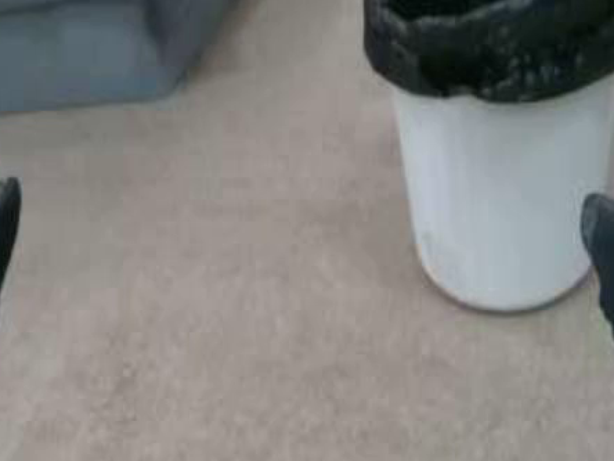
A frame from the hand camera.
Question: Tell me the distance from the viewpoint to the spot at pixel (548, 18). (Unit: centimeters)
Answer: 57.2 centimeters

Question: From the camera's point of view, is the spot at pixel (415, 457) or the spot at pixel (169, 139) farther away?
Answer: the spot at pixel (169, 139)

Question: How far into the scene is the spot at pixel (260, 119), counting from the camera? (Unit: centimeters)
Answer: 110.1 centimeters

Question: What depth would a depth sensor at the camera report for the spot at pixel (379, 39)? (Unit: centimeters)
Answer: 64.6 centimeters

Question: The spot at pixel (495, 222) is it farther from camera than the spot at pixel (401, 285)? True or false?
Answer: false

